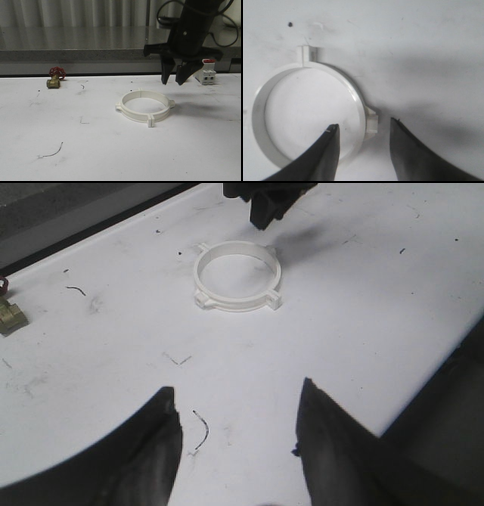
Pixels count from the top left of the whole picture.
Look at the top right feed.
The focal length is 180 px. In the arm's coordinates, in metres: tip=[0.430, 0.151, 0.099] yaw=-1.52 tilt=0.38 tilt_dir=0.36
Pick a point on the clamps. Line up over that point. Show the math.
Clamps: pixel (309, 116)
Spot straight below the gripper: (374, 118)
Error right in the image: about -0.071 m
Error up in the image: about 0.002 m
Image right, in the arm's axes = (cos(yaw), sin(yaw)) = (cos(-1.52), sin(-1.52)) = (0.051, -0.999)
Image up, in the arm's axes = (-sin(yaw), cos(yaw)) = (0.999, 0.051)
Move = error right * image right + error up * image up = -0.071 * (0.051, -0.999) + 0.002 * (0.999, 0.051) = (-0.002, 0.071) m
New position = tip + move = (0.430, 0.151) + (-0.002, 0.071) = (0.428, 0.222) m
Length of the move = sqrt((-0.002)^2 + 0.071^2) = 0.071 m
Lined up already (within 0.02 m)? 0.071 >= 0.02, so no
